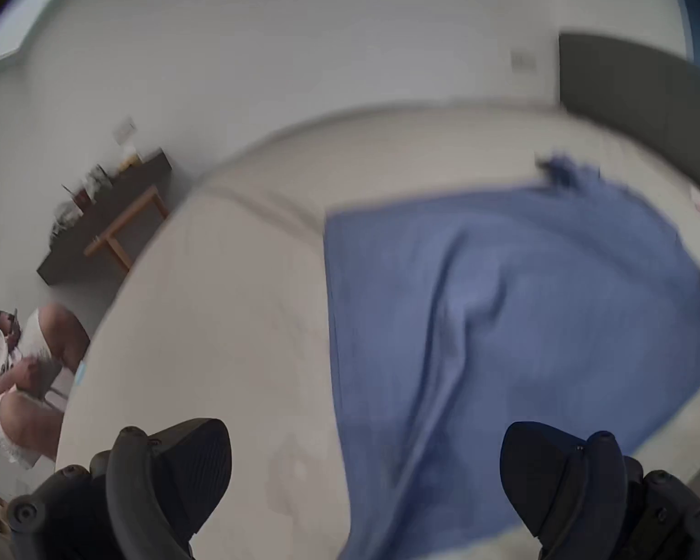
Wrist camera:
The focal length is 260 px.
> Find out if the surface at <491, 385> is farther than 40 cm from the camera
No
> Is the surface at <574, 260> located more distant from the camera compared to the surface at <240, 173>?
No
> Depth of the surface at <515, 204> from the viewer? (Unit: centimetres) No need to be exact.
37 cm
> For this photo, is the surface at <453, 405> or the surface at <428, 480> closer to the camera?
The surface at <428, 480>
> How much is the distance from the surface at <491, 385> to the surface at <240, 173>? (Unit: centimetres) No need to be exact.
102 cm
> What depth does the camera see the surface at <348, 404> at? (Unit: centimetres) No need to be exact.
22 cm
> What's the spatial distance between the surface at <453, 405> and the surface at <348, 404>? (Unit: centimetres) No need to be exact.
10 cm
